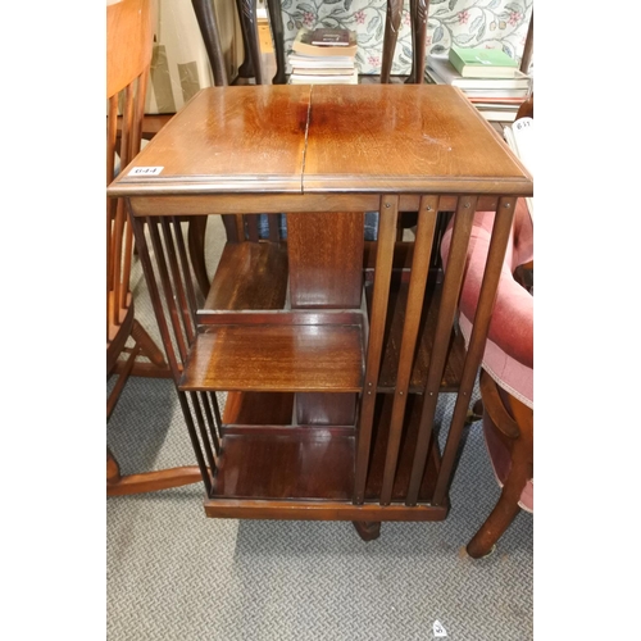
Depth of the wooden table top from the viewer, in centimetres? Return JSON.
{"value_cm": 94.9}
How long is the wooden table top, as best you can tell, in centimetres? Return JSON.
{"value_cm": 46.0}
